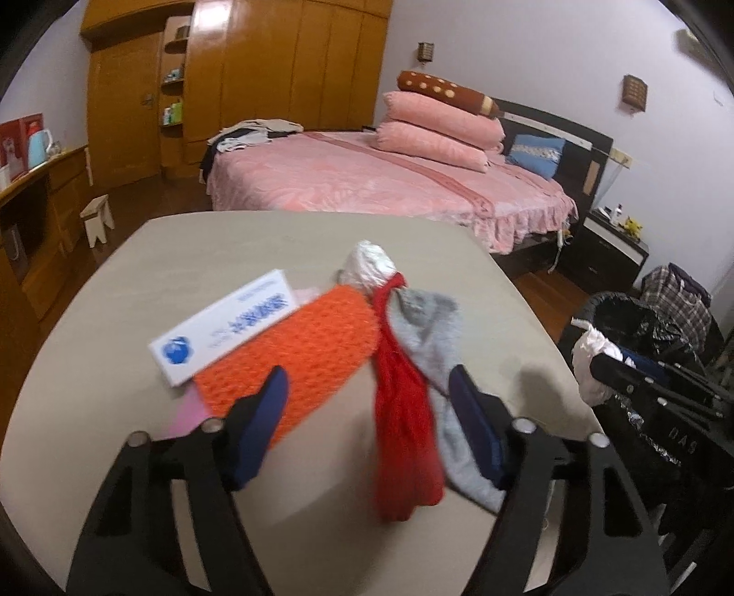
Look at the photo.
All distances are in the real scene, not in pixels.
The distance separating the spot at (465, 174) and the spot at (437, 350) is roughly 1204 mm.
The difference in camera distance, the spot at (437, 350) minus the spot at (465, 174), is -959 mm.
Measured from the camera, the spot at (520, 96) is 1605 mm away.
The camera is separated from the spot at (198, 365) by 148 mm.
